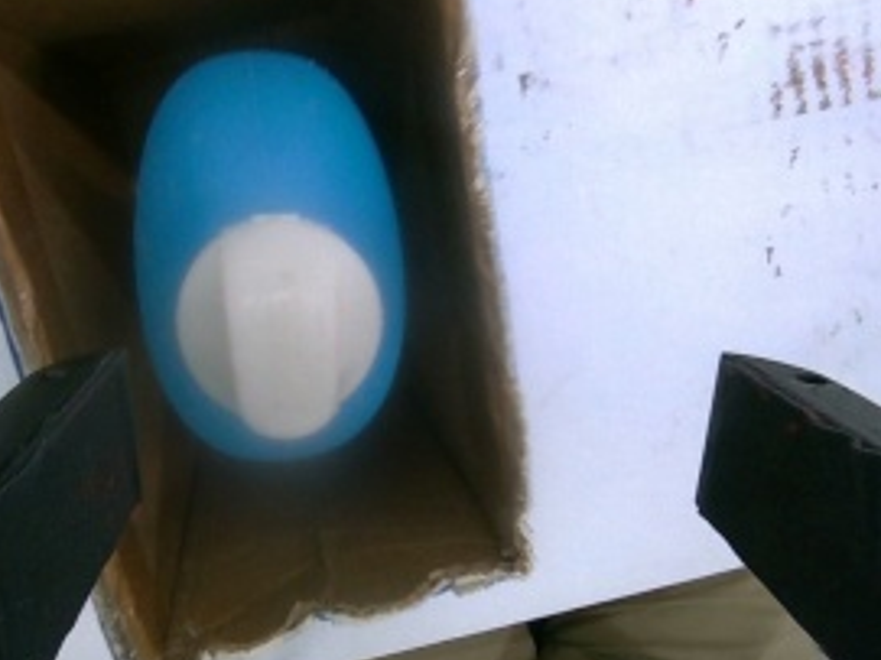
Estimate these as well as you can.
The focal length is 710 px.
Between saying the blue bottle at (x=268, y=232) is on the photo's right and saying it is on the photo's left, which is the mistake, the second or the first? the first
Would a small pan to the left move the blue bottle at (x=268, y=232) closer to the edge of the picture? no
